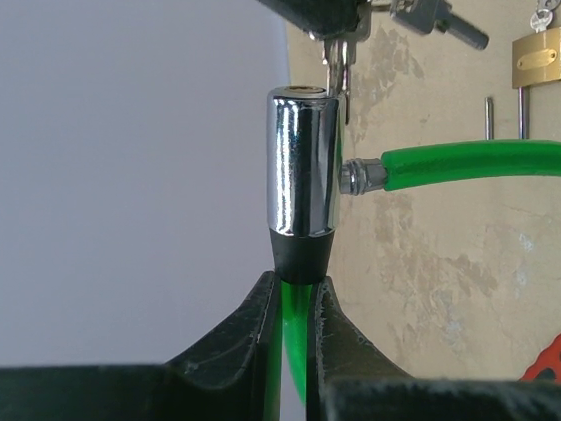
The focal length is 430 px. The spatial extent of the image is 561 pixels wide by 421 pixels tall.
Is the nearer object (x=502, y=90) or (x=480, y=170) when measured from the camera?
(x=480, y=170)

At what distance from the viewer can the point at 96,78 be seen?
2.332 ft

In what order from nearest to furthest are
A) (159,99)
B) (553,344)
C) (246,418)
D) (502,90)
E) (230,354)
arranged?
(246,418)
(230,354)
(553,344)
(502,90)
(159,99)

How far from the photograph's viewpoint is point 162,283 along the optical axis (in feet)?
2.420

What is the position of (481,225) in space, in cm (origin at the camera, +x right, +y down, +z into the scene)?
(22.0, 1.6, 45.0)

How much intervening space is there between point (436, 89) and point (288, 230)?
44.1cm

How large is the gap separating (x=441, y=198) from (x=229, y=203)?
40.6cm

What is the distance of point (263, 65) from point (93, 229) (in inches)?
16.70

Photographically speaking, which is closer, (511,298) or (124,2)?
(511,298)

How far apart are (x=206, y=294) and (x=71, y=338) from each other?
8.35 inches

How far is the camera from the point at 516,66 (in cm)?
38.4

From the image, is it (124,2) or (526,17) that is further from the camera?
(124,2)

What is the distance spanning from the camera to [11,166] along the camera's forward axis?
660 mm

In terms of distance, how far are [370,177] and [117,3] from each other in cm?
74.8

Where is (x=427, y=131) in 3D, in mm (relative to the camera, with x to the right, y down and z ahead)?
(181, -97, 513)

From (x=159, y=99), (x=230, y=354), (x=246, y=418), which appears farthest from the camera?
(x=159, y=99)

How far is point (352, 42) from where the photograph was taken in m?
0.123

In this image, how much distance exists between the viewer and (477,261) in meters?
0.457

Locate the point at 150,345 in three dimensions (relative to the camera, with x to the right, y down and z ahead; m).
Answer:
(-0.211, 0.222, 0.724)

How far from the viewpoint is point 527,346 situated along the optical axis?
0.408 meters

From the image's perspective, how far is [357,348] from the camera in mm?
84

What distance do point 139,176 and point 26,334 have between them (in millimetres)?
284

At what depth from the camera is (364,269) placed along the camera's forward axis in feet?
2.129
